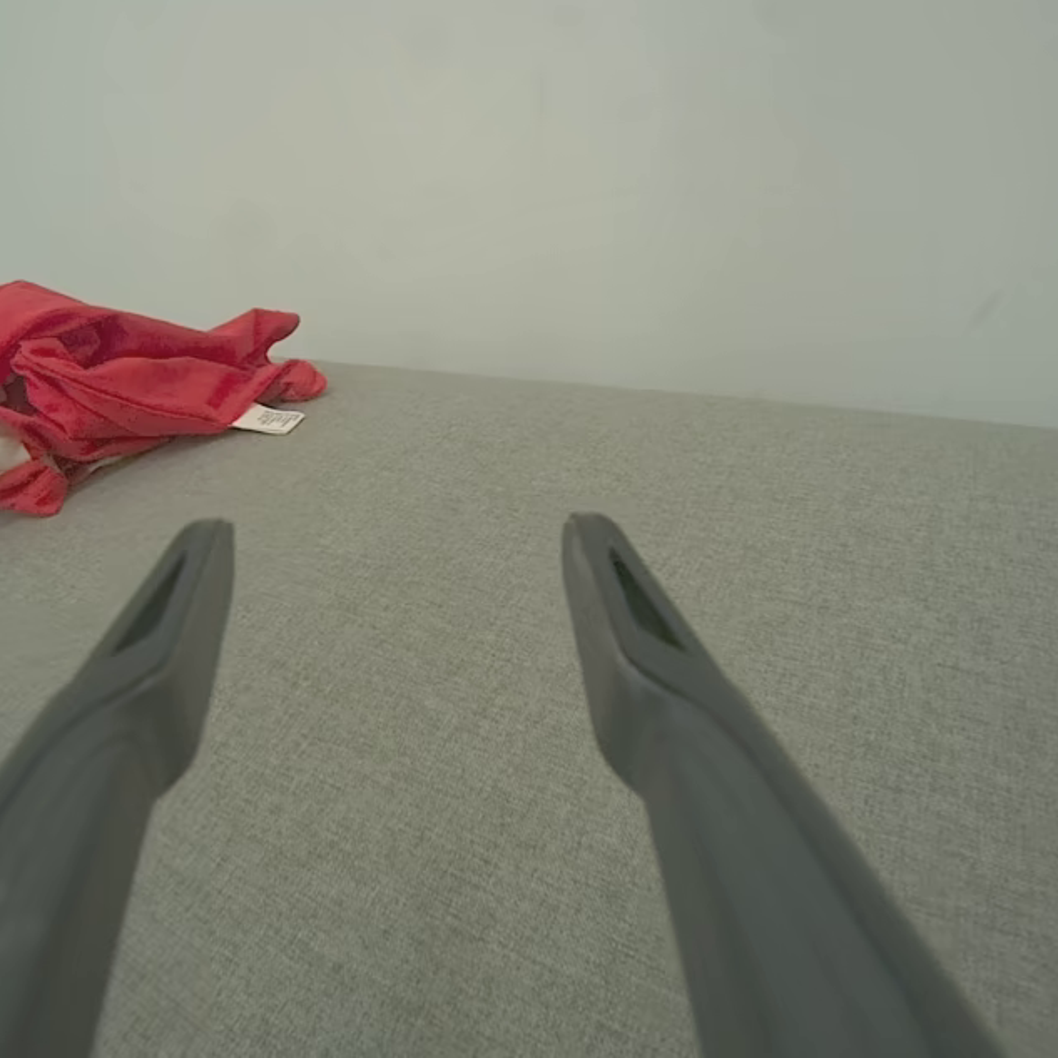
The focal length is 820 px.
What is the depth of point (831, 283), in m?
0.491
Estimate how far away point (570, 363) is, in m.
0.613
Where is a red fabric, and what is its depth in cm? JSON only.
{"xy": [116, 378], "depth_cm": 39.6}
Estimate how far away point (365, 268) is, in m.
0.675
